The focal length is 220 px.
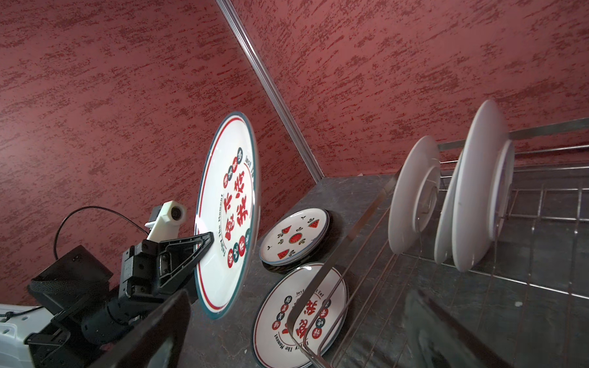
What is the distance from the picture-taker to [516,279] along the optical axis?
0.279m

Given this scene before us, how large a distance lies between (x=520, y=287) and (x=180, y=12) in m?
1.023

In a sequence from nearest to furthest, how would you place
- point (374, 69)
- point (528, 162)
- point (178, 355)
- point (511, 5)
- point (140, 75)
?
point (178, 355)
point (511, 5)
point (528, 162)
point (374, 69)
point (140, 75)

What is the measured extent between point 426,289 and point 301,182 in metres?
0.666

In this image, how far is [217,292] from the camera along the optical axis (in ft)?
0.768

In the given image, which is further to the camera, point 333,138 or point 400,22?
point 333,138

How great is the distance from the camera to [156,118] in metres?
0.678

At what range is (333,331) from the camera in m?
0.330

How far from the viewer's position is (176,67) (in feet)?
2.324

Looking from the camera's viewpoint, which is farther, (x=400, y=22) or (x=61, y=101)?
(x=61, y=101)

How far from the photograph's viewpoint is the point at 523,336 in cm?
23.7

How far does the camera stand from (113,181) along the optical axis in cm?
62.4

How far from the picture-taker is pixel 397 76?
511mm

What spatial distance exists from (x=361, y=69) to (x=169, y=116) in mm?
594

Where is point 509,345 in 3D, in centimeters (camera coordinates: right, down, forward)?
(22.7, 15.9, 23.7)

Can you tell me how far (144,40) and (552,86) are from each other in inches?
38.14

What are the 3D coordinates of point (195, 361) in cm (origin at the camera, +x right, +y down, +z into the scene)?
(-20.6, 34.7, 46.7)
